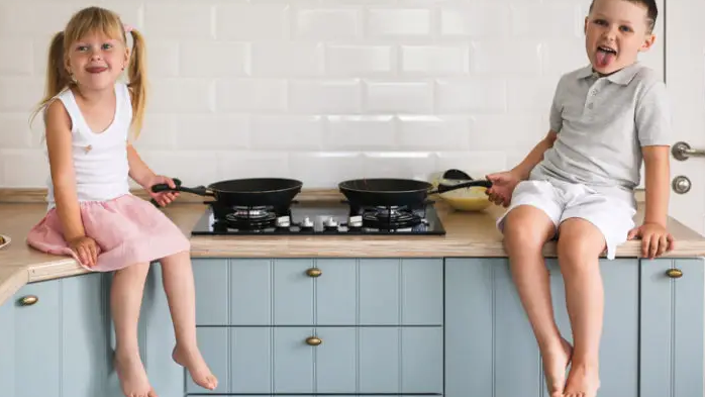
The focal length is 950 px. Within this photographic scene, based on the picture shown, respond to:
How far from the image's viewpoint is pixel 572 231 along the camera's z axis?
7.50 feet

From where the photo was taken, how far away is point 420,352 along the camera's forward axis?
248cm

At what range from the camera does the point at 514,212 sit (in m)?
2.39

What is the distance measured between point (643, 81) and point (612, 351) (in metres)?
0.69

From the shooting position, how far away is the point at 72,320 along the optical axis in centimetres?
219

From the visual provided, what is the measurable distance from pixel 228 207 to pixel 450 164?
80cm

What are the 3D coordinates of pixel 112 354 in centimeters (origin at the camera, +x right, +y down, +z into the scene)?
(-59, 38, 234)

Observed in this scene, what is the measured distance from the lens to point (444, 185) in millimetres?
2733

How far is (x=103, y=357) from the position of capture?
90.5 inches

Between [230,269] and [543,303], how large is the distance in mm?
792

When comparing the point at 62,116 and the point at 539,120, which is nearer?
the point at 62,116

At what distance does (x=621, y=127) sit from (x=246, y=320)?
108 centimetres

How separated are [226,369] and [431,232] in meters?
0.64

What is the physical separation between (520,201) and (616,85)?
40 centimetres

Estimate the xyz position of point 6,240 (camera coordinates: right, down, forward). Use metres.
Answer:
(-0.84, 0.10, 2.30)

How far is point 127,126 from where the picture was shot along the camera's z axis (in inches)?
95.8

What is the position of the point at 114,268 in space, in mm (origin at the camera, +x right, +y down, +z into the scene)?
(-552, 162, 2206)

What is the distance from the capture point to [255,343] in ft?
8.16

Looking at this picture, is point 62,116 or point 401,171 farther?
point 401,171

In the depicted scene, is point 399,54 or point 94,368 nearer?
point 94,368

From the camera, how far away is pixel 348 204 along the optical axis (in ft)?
9.55
